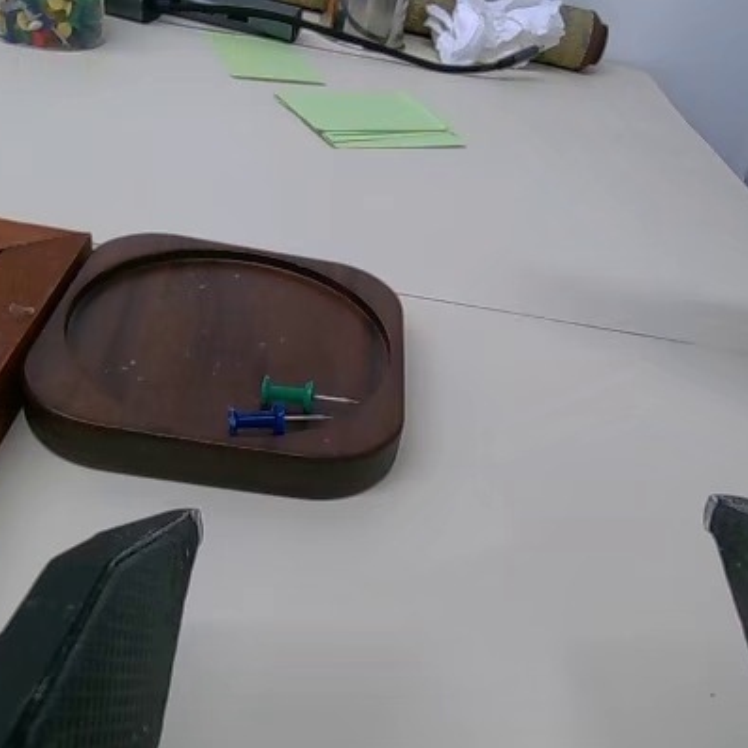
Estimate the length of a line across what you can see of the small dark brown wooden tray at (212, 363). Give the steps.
Real size ≈ 8.9 cm
Endpoints: (39, 337), (404, 392)
Apparent size = √((404 − 39)² + (392 − 337)²) = 369 px
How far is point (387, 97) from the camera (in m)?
0.431
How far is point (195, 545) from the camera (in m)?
0.100
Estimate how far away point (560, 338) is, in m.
0.253
